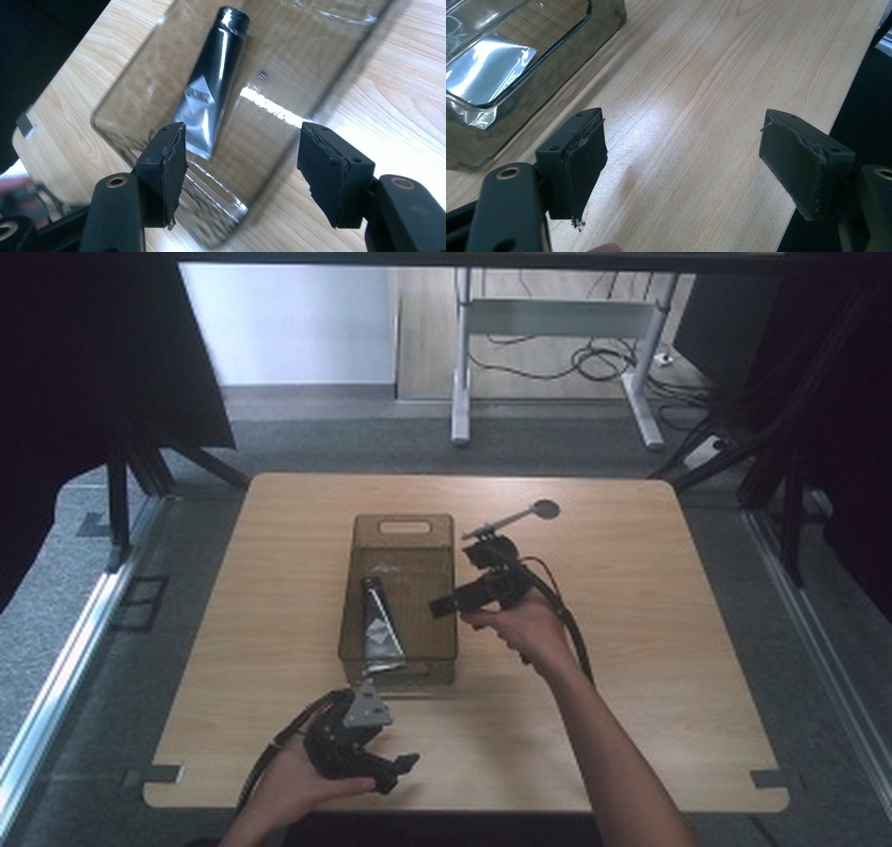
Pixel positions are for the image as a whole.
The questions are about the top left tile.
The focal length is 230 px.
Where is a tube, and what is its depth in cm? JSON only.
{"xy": [212, 89], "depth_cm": 21.9}
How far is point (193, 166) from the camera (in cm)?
23.3
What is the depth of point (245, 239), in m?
0.20
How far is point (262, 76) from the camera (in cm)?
23.0
